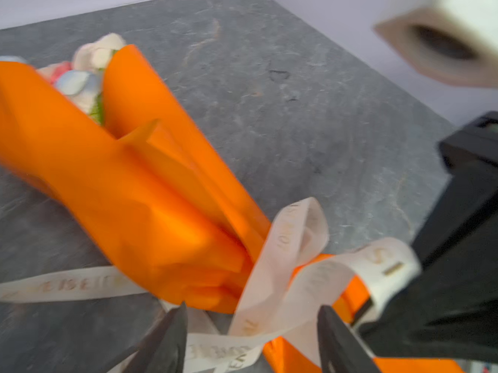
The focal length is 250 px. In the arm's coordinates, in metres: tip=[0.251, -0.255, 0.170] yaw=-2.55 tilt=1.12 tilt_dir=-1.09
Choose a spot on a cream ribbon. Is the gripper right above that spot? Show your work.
Cream ribbon: pixel (277, 309)
Spot straight below the gripper: (214, 349)
Offset right in the picture ~ 0.037 m
Offset up in the picture ~ 0.020 m
Picture right, in the arm's axes = (cos(yaw), sin(yaw)) = (cos(-2.55), sin(-2.55)) = (-0.830, -0.558)
Picture up, in the arm's axes = (-sin(yaw), cos(yaw)) = (0.558, -0.830)
Move = offset right * picture right + offset up * picture up = 0.037 * (-0.830, -0.558) + 0.020 * (0.558, -0.830) = (-0.020, -0.037) m
Target = tip + move = (0.251, -0.255) + (-0.020, -0.037) = (0.231, -0.292) m
Length of the move = sqrt((-0.020)**2 + (-0.037)**2) = 0.042 m
Lined up (within 0.02 m)? 0.042 >= 0.02, so no
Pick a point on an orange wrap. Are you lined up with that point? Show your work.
Orange wrap: pixel (140, 177)
Spot straight below the gripper: (214, 349)
Offset right in the picture ~ -0.064 m
Offset up in the picture ~ 0.097 m
Picture right, in the arm's axes = (cos(yaw), sin(yaw)) = (cos(-2.55), sin(-2.55)) = (-0.830, -0.558)
Picture up, in the arm's axes = (-sin(yaw), cos(yaw)) = (0.558, -0.830)
Move = offset right * picture right + offset up * picture up = -0.064 * (-0.830, -0.558) + 0.097 * (0.558, -0.830) = (0.107, -0.045) m
Target = tip + move = (0.251, -0.255) + (0.107, -0.045) = (0.358, -0.300) m
Length of the move = sqrt(0.107**2 + (-0.045)**2) = 0.116 m
Lined up (within 0.02 m)? 0.116 >= 0.02, so no
